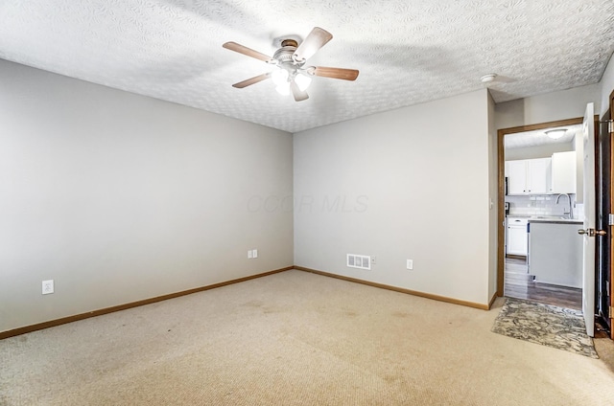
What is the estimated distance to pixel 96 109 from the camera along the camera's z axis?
3.21 metres

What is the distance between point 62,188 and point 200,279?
1936mm

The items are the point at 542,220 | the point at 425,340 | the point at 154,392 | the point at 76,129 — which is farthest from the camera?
the point at 542,220

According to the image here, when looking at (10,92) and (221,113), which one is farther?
(221,113)

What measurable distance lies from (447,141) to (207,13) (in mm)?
2998

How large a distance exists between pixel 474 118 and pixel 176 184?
3.81 m

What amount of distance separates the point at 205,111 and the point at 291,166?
184 centimetres

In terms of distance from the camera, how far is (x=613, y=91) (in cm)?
251

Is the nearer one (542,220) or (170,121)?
(170,121)

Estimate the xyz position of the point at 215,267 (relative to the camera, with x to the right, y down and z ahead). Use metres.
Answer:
(-1.35, 0.95, 4.30)

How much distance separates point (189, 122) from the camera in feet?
13.2

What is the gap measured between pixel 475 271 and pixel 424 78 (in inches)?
89.7

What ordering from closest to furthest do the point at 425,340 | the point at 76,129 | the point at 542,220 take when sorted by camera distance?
1. the point at 425,340
2. the point at 76,129
3. the point at 542,220

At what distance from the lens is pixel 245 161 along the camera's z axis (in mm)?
4715

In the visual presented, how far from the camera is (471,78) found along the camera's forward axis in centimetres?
309

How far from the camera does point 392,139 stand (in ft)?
13.6

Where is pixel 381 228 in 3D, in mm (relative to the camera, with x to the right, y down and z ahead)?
(1093, 374, 4293)

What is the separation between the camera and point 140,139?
3.55m

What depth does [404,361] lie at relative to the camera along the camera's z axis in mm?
2252

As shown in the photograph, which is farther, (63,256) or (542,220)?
(542,220)

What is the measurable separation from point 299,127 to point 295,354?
149 inches

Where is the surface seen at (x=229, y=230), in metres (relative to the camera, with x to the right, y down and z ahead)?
(-1.19, 0.42, 4.50)

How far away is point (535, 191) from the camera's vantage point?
250 inches
